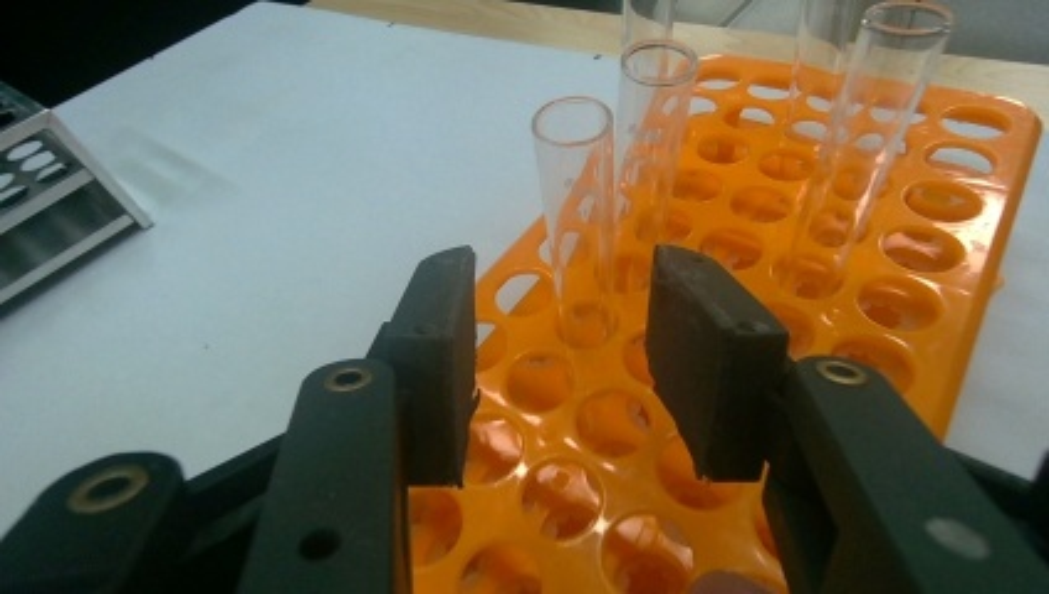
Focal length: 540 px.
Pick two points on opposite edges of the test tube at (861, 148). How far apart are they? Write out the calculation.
Physical size ≈ 1.5 cm
Endpoints: (826, 136), (892, 159)
Size in the image = √((892 − 826)² + (159 − 136)²) = 70 px
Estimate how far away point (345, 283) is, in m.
0.250
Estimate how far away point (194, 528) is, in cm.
6.1
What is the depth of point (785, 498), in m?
0.074
